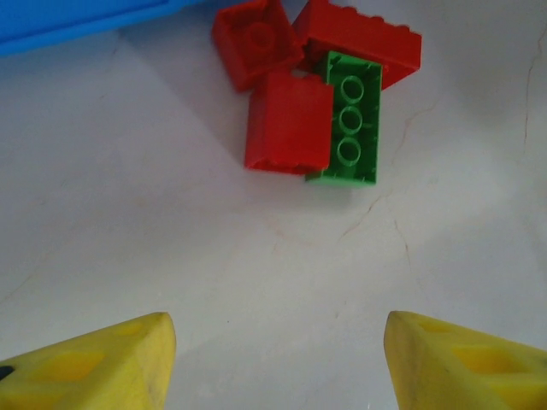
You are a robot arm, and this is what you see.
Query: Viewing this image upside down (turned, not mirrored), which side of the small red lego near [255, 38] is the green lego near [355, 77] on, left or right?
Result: Left
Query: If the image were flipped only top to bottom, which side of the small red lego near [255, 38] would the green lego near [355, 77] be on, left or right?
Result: Right
